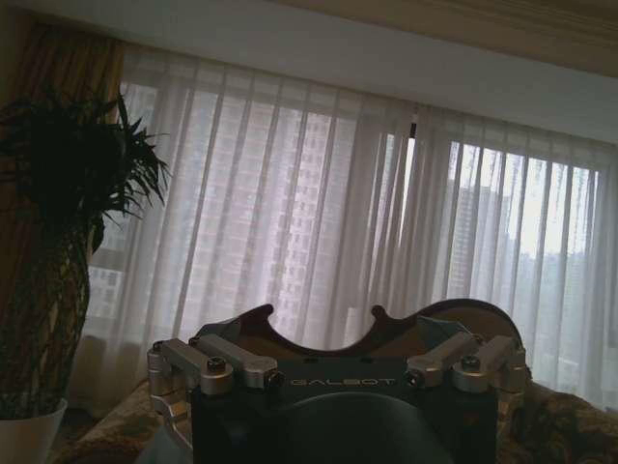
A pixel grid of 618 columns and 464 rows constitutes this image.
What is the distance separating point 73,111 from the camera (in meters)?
1.63

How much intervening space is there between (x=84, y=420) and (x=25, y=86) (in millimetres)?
1995

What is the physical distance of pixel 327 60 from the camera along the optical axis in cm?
213.1

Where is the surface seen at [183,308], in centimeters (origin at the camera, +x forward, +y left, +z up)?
(237.0, 79.5, -45.3)

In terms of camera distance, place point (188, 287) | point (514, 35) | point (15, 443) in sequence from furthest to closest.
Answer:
point (188, 287) > point (514, 35) > point (15, 443)

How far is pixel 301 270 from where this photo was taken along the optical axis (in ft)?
8.12

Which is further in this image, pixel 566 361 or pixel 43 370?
pixel 566 361

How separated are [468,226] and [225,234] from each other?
5.461 feet

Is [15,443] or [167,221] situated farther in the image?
[167,221]

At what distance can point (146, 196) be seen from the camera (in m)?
2.41

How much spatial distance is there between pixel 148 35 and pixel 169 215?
1.05 m

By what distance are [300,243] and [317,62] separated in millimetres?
1091

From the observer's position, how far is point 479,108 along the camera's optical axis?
2.40 metres

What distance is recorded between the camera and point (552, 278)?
266.5 cm

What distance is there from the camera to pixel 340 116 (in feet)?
8.49

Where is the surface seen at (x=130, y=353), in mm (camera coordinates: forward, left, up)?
(2335, 1115, -723)

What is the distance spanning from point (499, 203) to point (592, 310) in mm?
1005

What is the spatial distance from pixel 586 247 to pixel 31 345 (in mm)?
3450

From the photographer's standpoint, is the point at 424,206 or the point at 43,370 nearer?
the point at 43,370

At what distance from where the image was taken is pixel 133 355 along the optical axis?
2335 mm

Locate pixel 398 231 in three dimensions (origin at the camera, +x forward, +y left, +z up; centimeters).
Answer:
(258.0, -59.0, 3.3)

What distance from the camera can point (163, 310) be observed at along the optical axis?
93.05 inches

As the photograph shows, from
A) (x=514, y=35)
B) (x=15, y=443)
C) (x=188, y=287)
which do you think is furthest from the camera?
(x=188, y=287)
